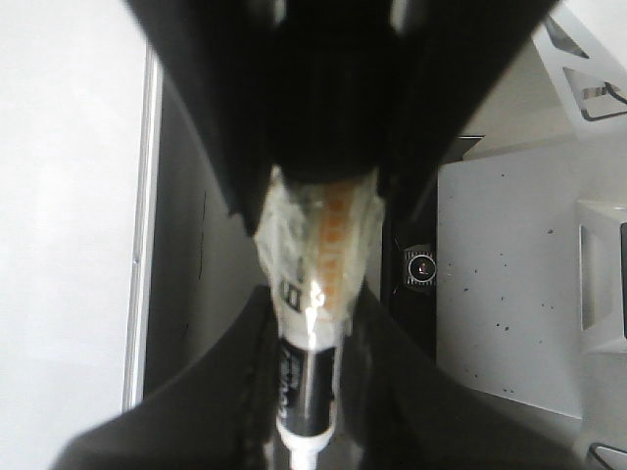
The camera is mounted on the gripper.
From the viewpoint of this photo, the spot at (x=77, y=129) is 36.8 centimetres away.
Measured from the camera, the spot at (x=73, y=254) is 36.3 centimetres away.
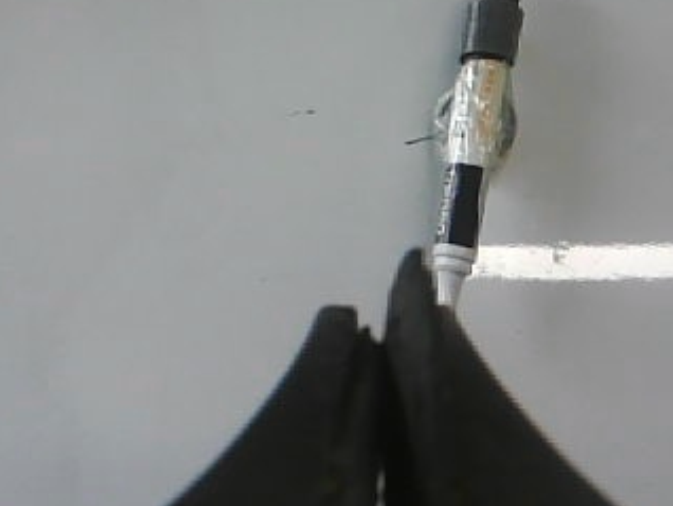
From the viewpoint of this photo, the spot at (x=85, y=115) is 38.5 centimetres away.
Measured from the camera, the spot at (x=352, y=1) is 38.4 centimetres away.
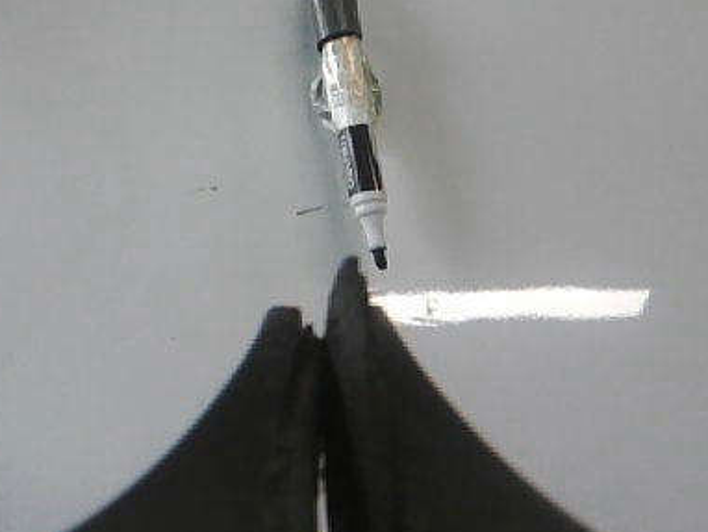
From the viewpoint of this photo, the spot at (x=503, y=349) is 38.5 centimetres away.
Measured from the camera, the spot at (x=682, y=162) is 40.0 centimetres away.
